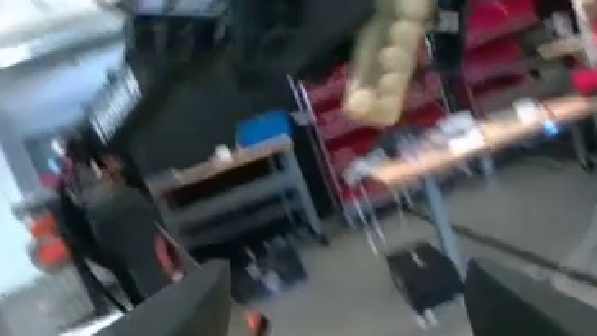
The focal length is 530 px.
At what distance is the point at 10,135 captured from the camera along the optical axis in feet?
15.535

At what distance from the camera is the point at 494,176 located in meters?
4.566

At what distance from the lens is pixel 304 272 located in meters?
3.701

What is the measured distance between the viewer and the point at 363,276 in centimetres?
336.6

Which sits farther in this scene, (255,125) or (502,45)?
(502,45)

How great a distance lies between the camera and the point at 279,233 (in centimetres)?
410.4

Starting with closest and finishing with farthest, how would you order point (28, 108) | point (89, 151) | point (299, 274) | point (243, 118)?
point (89, 151)
point (299, 274)
point (243, 118)
point (28, 108)

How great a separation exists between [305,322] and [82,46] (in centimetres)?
329.7

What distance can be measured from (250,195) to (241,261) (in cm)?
49.9

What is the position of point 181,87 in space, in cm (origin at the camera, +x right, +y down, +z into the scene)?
(-9.2, -6.3, 42.0)

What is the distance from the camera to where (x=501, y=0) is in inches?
173.56

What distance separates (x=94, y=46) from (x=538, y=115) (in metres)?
3.813

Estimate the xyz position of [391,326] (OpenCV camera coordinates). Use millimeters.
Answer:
(458, 789, 2602)

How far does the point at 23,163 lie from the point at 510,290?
17.482ft

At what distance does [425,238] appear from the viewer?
3530mm

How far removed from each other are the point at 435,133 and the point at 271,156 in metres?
1.518

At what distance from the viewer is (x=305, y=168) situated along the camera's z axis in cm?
420.3

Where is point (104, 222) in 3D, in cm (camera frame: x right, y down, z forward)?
(-19.2, 5.4, 52.0)

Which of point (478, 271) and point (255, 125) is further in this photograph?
point (255, 125)

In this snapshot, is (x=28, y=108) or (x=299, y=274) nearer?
(x=299, y=274)

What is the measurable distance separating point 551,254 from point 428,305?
2.418 ft

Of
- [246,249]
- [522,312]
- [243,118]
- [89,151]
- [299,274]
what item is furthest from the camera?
[243,118]

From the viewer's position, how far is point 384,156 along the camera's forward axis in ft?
9.528
